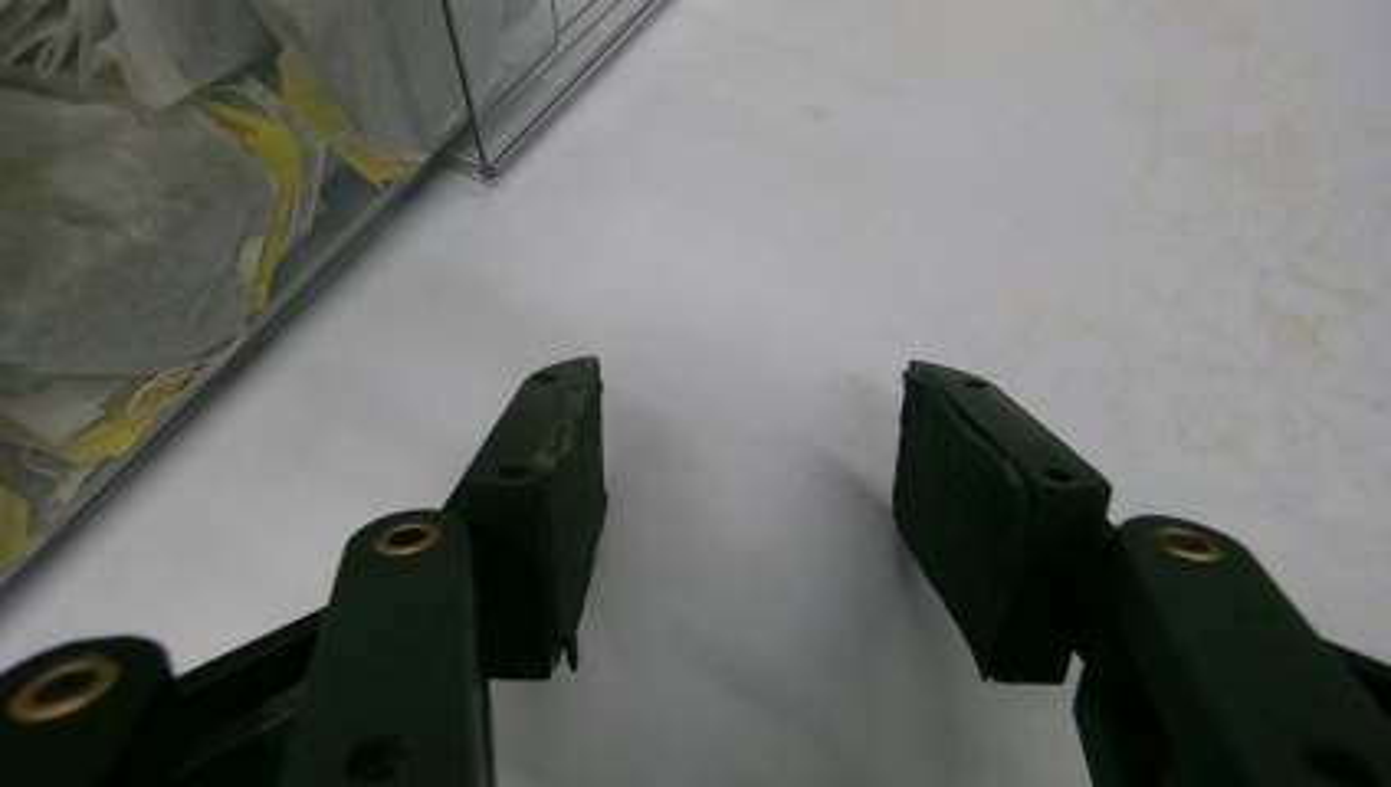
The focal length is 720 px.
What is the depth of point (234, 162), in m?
0.099
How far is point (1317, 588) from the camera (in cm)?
10.8
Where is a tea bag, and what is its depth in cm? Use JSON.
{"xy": [136, 198], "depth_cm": 9.1}
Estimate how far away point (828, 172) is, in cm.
14.9
